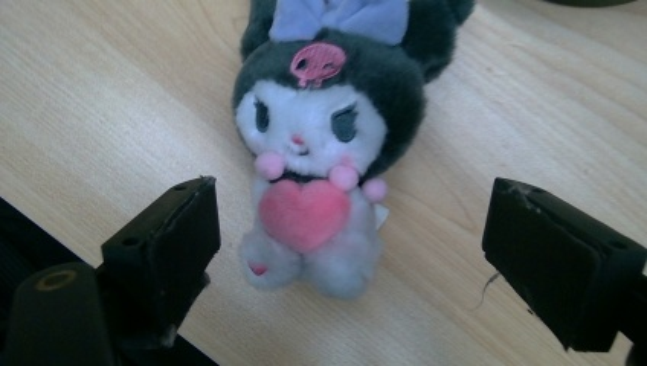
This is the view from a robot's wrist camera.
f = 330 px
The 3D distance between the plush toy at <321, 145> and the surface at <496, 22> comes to 11.2 cm.
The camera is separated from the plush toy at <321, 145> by 11.0 cm.
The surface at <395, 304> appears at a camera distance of 16.4 cm.
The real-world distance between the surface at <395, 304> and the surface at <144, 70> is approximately 16.6 cm.
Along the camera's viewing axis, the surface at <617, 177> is 15.9 cm out.
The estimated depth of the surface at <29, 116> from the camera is 15.8 cm.
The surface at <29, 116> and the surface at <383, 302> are 19.3 cm apart.
